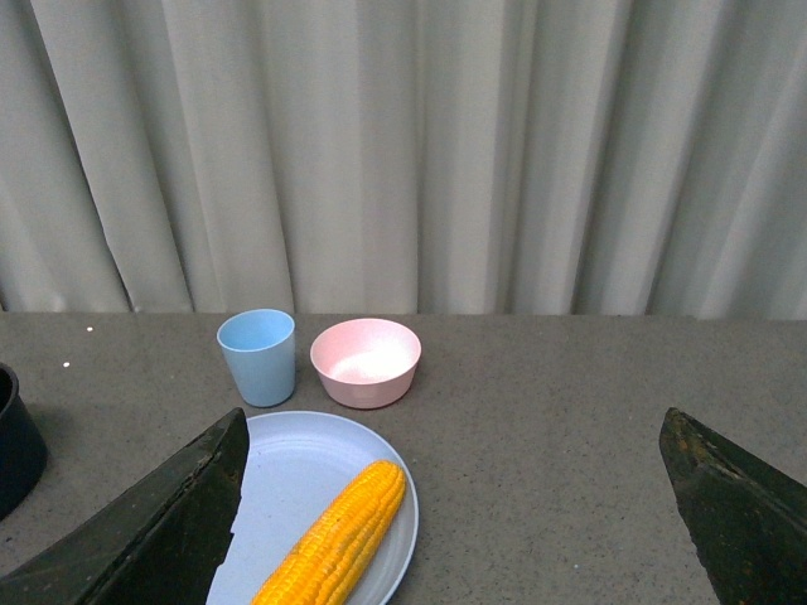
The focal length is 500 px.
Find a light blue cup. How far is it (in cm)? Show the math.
Location: (259, 362)
Opposite edges: (255, 310), (255, 406)
Size in pixels = 406 - 310 = 96 px
Actual size: about 10.4 cm
Depth = focal length * actual size / size in pixels = 500 * 10.4 / 96 = 54.2 cm
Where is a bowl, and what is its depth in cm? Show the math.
Location: (366, 358)
Opposite edges: (313, 363), (416, 363)
Size in pixels = 416 - 313 = 103 px
Actual size: about 11.5 cm
Depth = focal length * actual size / size in pixels = 500 * 11.5 / 103 = 55.8 cm
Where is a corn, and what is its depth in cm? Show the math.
Location: (318, 574)
Opposite edges: (313, 525), (366, 567)
Size in pixels = sqrt((366 - 313)^2 + (567 - 525)^2) = 68 px
Actual size: about 4.7 cm
Depth = focal length * actual size / size in pixels = 500 * 4.7 / 68 = 34.6 cm
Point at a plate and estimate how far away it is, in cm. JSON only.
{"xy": [307, 454], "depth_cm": 47.1}
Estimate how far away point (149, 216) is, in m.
0.624
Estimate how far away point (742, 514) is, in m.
0.078
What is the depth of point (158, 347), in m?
0.636
